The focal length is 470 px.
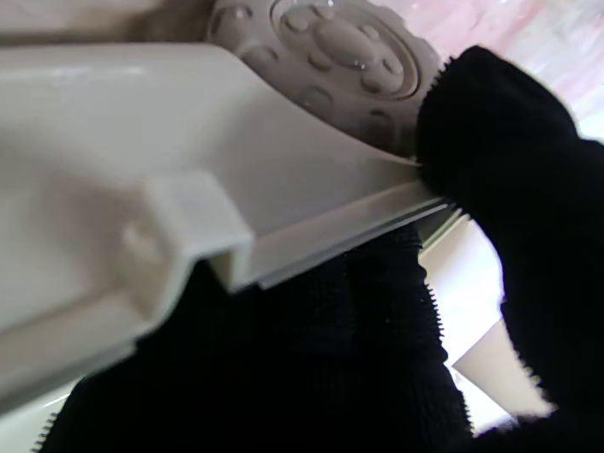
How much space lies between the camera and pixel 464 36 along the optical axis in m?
0.212

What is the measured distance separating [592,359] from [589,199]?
0.020 metres

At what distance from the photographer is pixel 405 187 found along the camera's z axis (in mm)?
88

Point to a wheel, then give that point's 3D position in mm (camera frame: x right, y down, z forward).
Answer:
(330,53), at (6, -40, 110)

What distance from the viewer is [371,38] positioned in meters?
0.116

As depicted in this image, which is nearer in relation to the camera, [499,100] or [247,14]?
[499,100]

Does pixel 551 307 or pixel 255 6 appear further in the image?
pixel 255 6

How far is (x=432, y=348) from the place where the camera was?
0.308 ft

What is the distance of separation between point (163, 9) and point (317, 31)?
0.035 meters

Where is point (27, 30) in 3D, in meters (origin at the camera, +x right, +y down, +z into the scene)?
(-0.052, -0.037, 0.086)

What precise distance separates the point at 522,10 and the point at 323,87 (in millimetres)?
176

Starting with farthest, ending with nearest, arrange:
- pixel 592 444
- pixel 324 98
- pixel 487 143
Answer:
pixel 324 98
pixel 487 143
pixel 592 444

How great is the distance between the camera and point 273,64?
4.09 inches

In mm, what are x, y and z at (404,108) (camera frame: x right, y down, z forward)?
(24, -27, 109)

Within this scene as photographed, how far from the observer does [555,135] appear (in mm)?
72

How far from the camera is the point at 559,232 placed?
0.210 feet

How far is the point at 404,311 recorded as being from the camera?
9.6 cm

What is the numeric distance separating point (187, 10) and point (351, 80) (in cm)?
4.0
